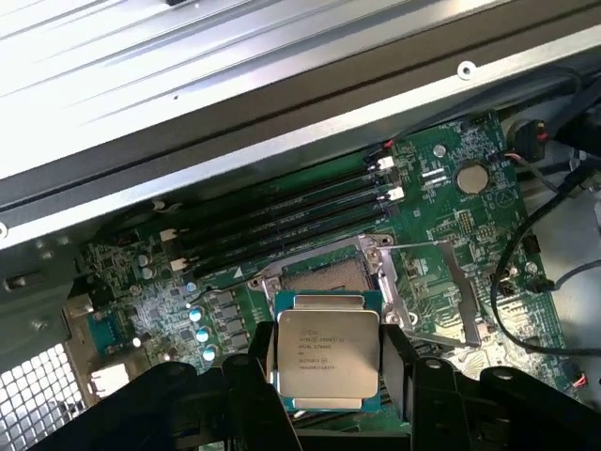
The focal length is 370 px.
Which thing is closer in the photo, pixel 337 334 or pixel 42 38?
pixel 337 334

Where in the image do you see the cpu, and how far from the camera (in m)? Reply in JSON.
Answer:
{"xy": [328, 350], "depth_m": 0.136}

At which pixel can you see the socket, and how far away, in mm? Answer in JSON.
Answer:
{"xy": [324, 274], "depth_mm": 250}

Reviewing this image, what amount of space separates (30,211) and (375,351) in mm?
121

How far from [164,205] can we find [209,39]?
0.132 meters

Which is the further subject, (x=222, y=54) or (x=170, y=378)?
(x=222, y=54)

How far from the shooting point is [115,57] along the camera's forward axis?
27.6 cm

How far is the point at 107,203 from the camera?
104mm

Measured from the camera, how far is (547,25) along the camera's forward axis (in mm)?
97

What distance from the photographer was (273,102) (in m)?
0.099

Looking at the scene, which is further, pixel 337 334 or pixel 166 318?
pixel 166 318

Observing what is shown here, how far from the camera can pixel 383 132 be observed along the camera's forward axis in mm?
208

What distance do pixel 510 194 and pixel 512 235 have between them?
0.028m

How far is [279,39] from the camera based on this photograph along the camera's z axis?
26.9 centimetres

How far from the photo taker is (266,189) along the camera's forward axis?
0.834 ft

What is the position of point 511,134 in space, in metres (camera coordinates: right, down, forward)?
(0.150, -0.067, 0.260)

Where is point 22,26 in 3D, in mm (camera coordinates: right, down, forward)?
(-213, -155, 280)

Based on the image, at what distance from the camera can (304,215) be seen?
25.3cm

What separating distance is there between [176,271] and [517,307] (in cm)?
23.9
